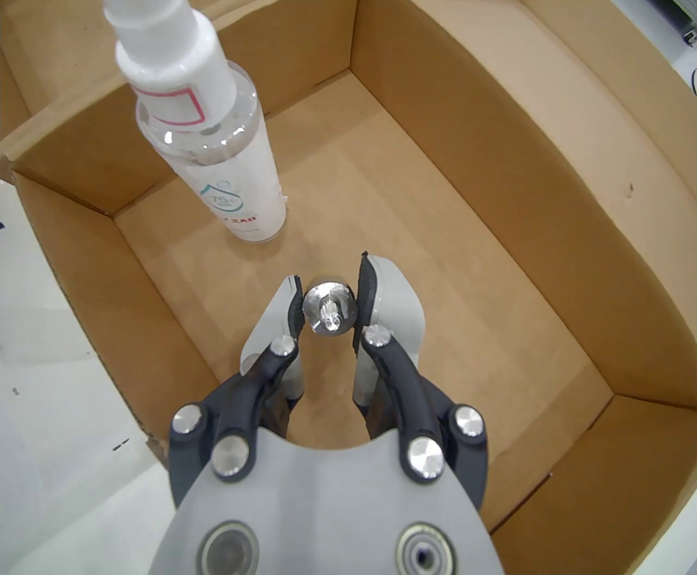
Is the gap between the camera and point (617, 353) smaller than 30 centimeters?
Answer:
Yes.
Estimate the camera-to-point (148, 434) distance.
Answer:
8.9 centimeters from the camera.
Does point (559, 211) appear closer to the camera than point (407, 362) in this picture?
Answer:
No.
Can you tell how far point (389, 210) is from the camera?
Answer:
17.7 centimeters.
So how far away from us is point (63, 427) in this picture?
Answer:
Roughly 14.8 centimeters.
